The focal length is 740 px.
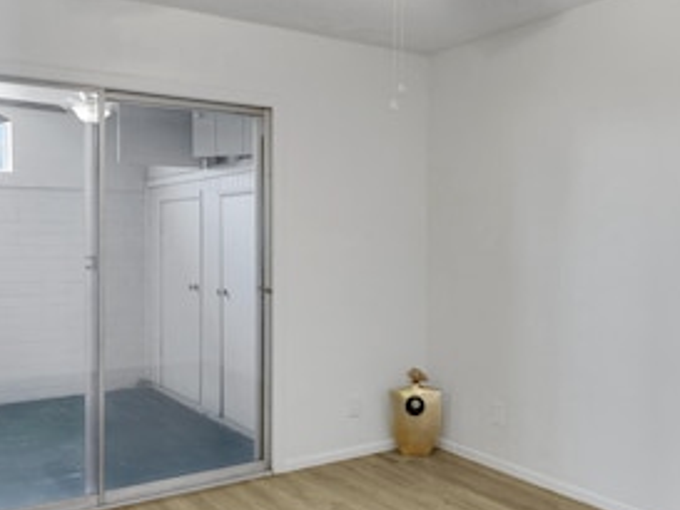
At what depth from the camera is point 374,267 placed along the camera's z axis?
15.1 ft

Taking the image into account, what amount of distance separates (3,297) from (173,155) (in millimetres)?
1085

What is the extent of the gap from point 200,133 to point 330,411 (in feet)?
5.84

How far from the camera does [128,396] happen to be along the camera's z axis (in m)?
3.94

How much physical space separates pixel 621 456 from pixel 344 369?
1.71 metres

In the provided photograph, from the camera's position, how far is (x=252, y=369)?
430 centimetres

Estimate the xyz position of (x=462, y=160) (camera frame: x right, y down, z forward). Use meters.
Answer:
(0.77, -0.59, 4.49)

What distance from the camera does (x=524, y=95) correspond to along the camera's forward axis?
4.02m

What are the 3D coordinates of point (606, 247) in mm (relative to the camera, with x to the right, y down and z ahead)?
(1328, -38, 3521)

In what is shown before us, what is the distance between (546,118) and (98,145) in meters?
2.32

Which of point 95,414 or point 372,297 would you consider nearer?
point 95,414

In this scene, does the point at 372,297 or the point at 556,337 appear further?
the point at 372,297

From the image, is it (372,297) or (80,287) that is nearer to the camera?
(80,287)

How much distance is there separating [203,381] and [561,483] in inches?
79.4

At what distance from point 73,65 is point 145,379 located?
5.29 ft

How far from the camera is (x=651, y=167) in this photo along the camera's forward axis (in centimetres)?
330

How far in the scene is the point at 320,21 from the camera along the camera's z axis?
408cm

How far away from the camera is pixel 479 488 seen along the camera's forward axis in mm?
3895

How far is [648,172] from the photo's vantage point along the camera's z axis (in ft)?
10.9

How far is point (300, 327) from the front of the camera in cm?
435

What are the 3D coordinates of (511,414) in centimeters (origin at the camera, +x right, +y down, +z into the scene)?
(99, 90, 412)
